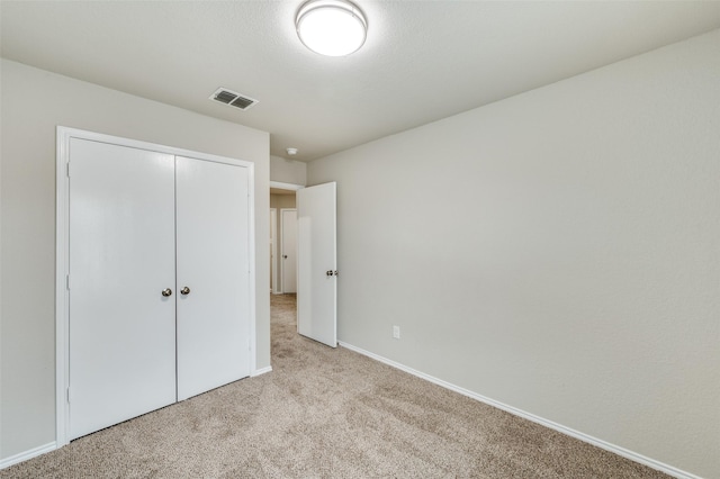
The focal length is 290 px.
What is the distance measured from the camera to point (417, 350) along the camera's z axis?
117 inches

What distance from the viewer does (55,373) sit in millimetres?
1954

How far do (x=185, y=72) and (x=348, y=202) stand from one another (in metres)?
2.16

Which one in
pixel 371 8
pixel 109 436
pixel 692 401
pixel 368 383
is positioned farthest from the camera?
pixel 368 383

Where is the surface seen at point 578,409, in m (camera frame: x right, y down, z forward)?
(1.53, 1.19, 2.02)

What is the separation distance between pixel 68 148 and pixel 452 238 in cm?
305

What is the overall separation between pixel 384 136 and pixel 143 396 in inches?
129

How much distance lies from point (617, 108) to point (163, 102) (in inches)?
133

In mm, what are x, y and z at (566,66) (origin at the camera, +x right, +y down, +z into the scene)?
(1366, -1142, 1916)

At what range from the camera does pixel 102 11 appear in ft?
4.70

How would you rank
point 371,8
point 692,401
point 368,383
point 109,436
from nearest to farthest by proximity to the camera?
point 371,8 → point 692,401 → point 109,436 → point 368,383

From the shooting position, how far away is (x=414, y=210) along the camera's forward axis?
3.02m

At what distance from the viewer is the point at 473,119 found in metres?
2.55

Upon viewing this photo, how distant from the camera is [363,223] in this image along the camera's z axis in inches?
140

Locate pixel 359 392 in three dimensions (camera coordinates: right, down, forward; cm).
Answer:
(-1, 139, 263)

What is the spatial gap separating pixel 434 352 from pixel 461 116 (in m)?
2.25

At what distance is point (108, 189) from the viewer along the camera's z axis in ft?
7.11

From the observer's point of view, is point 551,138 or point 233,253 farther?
point 233,253

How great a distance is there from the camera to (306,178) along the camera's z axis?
434cm

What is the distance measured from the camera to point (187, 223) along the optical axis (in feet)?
8.34

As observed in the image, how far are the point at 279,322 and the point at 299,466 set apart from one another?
3.22 m

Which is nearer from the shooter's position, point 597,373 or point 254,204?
point 597,373

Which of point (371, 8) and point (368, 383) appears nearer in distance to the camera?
point (371, 8)
